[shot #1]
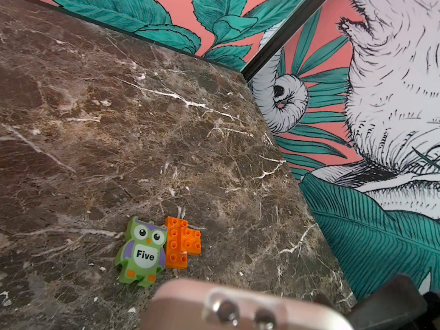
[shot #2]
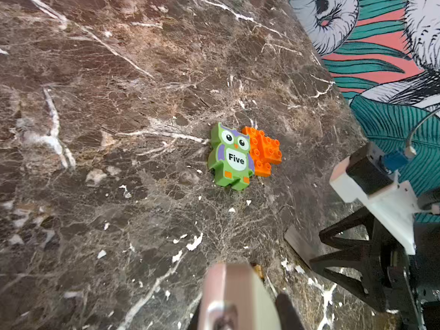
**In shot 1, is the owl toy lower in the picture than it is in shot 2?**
yes

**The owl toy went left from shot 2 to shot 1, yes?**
yes

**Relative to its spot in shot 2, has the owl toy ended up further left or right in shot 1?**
left

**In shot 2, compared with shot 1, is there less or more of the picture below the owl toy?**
more

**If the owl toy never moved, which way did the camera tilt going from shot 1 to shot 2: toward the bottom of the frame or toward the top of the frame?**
toward the bottom of the frame

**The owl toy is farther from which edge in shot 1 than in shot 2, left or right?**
right

